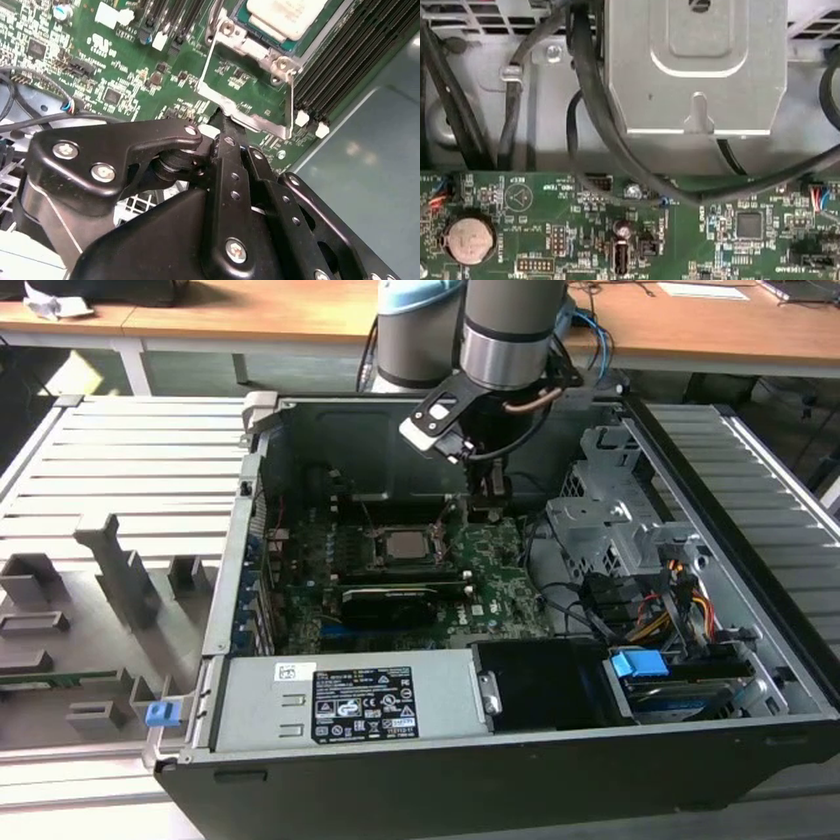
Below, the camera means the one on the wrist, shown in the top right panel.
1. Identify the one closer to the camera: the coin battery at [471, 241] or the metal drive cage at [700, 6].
metal drive cage
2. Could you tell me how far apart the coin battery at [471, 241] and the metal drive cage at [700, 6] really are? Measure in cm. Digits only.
13
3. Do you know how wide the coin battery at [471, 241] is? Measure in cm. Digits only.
2
